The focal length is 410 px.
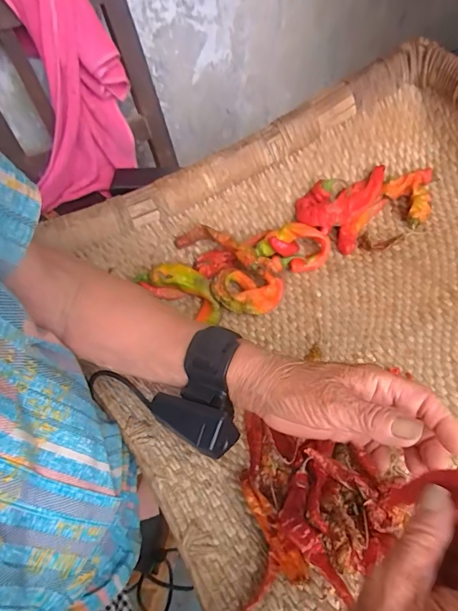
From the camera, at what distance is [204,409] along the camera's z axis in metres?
0.29

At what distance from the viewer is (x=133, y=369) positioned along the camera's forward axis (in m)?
0.34

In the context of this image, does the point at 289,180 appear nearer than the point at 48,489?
No

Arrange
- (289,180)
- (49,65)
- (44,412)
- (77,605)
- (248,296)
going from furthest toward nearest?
(49,65), (289,180), (248,296), (77,605), (44,412)

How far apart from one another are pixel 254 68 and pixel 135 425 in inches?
35.13

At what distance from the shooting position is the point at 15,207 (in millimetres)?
271

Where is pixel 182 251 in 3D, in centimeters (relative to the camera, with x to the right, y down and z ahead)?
(-5.4, -6.2, 52.5)

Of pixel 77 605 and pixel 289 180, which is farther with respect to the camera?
pixel 289 180

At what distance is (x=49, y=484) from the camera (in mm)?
287

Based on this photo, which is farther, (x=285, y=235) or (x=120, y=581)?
(x=285, y=235)

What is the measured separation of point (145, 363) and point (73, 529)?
0.430 ft

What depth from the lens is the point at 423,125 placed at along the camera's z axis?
58.1 cm

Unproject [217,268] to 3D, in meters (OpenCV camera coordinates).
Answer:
(-0.011, -0.041, 0.512)

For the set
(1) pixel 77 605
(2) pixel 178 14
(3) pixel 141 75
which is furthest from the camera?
(2) pixel 178 14

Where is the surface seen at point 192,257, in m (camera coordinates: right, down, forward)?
(-0.042, -0.055, 0.528)

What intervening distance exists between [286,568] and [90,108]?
0.67m

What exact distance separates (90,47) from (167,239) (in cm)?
29.1

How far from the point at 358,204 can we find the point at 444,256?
0.13m

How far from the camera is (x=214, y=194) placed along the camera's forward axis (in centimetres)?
52.9

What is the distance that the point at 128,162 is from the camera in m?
0.73

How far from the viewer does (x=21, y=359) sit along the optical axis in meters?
0.27

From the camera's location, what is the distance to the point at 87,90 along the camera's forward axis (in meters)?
0.66

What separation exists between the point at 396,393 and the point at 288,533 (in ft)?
0.48
